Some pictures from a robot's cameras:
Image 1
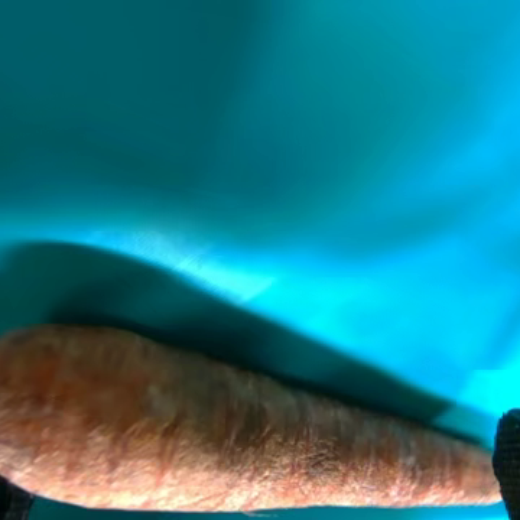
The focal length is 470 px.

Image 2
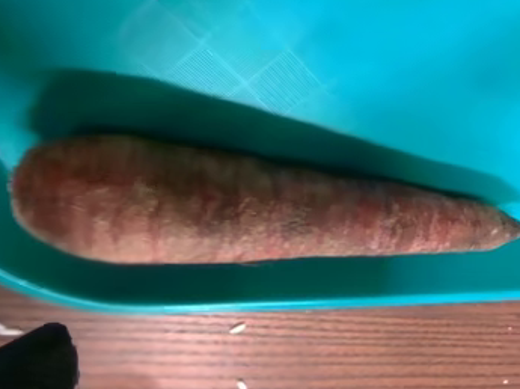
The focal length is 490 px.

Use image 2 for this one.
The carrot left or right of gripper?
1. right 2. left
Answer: 2
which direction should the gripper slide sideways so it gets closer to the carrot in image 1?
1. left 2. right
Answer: 1
